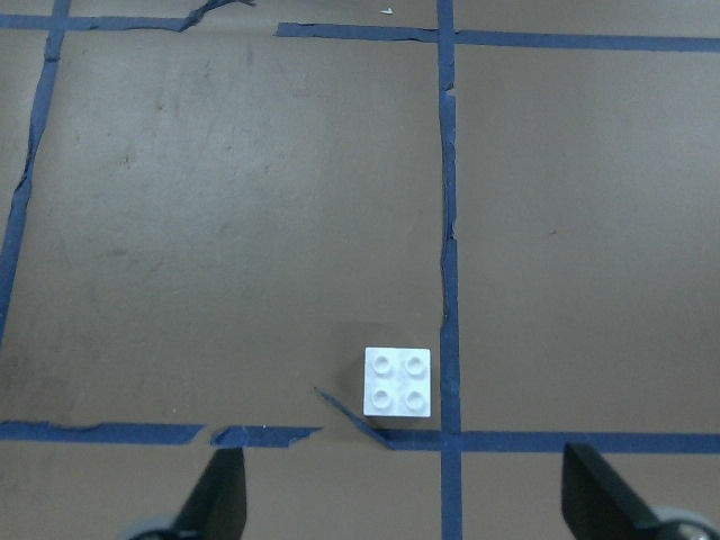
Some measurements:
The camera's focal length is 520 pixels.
<question>From this vantage point, how far off is the block located at (396, 371), in centimetres?</question>
<answer>about 25.2 centimetres</answer>
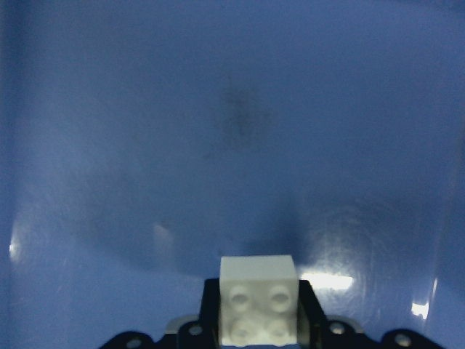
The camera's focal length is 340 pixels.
<question>From this vantage point, how far off is the block located at (259, 285), in centimetres?</question>
<answer>about 13.6 centimetres</answer>
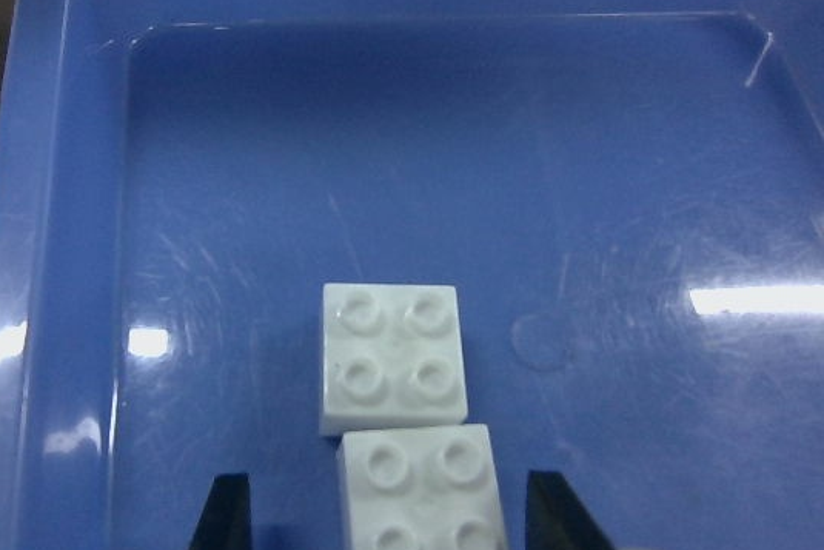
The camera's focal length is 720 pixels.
<question>From this vantage point, how far off is the tray located at (544, 105), in centimetres?</question>
<answer>about 22.7 centimetres</answer>
